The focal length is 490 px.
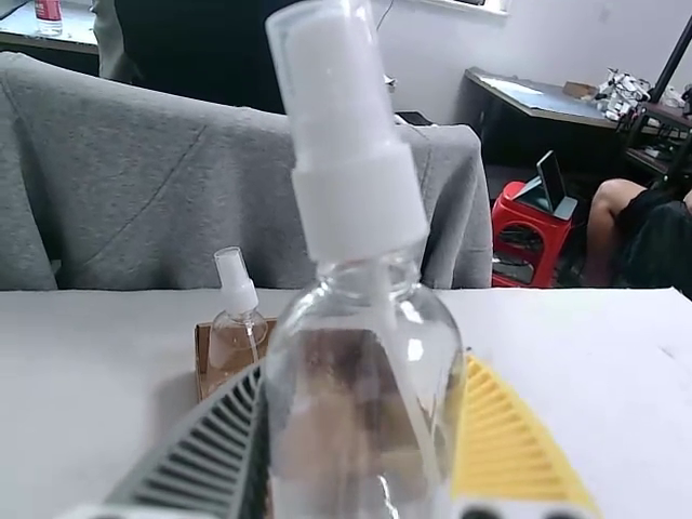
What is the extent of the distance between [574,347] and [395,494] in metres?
0.456

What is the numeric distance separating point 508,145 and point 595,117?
0.397 meters

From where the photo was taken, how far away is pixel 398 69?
2.234m

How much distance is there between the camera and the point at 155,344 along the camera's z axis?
0.443 m

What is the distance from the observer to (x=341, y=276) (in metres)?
0.121

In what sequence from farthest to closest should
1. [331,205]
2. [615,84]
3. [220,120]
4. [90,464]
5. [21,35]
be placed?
[615,84] → [21,35] → [220,120] → [90,464] → [331,205]

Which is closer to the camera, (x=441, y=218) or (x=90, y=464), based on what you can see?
(x=90, y=464)

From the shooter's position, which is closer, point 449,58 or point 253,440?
point 253,440

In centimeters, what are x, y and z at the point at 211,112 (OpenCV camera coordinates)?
(-12.3, -13.4, 44.1)

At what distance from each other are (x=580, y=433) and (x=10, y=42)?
1.473 metres

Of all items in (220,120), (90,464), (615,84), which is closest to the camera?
(90,464)

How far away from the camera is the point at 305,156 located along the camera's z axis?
0.118 m

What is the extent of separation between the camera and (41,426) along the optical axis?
1.178ft

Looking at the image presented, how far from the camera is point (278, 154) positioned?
0.462m

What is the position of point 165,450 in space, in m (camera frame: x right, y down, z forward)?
(-0.042, 0.043, 0.112)

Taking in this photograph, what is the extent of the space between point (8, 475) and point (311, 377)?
31.6cm

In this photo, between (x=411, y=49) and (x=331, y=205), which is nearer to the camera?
(x=331, y=205)

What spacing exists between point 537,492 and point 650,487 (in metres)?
0.373

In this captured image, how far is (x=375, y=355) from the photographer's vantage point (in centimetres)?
12.0

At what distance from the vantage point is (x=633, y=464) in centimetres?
40.6

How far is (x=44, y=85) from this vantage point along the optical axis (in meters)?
0.408

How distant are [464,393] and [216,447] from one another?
66mm

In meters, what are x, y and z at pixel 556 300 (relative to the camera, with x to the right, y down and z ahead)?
(0.250, 0.046, 0.588)
